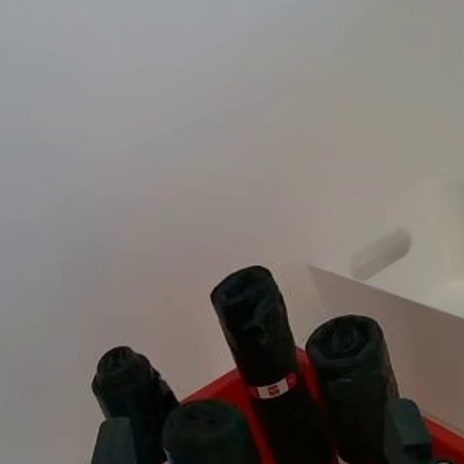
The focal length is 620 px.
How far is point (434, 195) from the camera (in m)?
0.61
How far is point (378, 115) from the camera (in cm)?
62.8
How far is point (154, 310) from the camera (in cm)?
54.7
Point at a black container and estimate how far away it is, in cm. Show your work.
Position in the image: (247, 301)
Edges: (246, 384), (298, 364)
Size in the image = sqrt((298 - 246)^2 + (384 - 364)^2) = 56 px
Real size ≈ 3.7 cm
Distance = focal length * real size / size in the image = 620 * 3.7 / 56 = 41.0 cm
